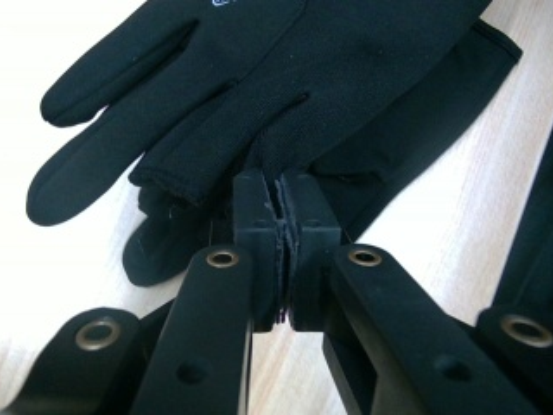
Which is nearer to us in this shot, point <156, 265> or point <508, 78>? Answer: point <156, 265>
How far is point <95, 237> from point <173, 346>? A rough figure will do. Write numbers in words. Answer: one hundred forty-six millimetres
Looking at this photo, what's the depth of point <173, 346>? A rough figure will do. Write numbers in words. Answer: fifty-five millimetres
